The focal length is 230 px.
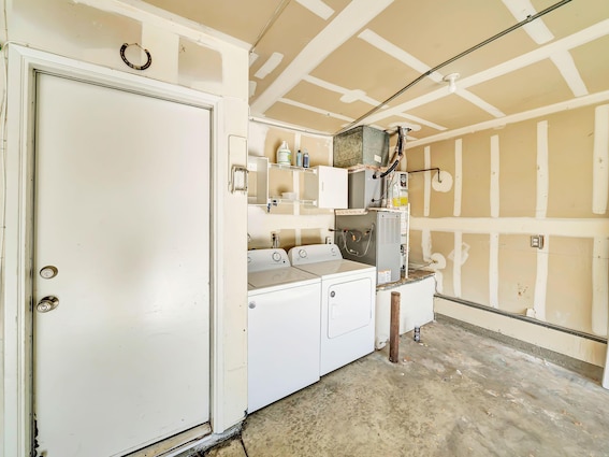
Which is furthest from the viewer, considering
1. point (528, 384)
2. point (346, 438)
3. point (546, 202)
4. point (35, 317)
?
point (546, 202)

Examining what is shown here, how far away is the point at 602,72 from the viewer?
5.31ft

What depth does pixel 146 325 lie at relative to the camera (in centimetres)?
141

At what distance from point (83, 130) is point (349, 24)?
5.23 feet

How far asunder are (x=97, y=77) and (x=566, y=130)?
3.82m

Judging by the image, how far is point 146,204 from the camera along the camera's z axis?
4.54 feet

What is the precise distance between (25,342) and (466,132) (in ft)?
13.9

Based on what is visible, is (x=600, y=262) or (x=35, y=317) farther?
(x=600, y=262)

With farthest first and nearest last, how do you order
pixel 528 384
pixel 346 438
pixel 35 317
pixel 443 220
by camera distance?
pixel 443 220 > pixel 528 384 > pixel 346 438 > pixel 35 317

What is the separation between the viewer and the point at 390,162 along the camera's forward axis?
123 inches

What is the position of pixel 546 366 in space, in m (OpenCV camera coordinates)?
(2.47, 1.40, 2.15)

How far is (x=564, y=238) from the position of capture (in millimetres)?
2163

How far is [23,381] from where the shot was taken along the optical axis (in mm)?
1122

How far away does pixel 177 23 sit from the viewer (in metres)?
1.38

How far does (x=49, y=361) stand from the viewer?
4.00ft

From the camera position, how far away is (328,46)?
1.52m

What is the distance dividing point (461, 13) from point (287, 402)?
9.38 feet

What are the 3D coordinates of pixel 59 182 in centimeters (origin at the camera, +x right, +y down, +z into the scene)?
(-123, -23, 122)

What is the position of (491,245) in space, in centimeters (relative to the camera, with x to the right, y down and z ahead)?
(235, 21, 268)

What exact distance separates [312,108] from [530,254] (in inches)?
114

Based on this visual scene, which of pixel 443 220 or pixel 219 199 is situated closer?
pixel 219 199

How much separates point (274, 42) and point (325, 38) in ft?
1.13

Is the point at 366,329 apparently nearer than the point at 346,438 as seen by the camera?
No
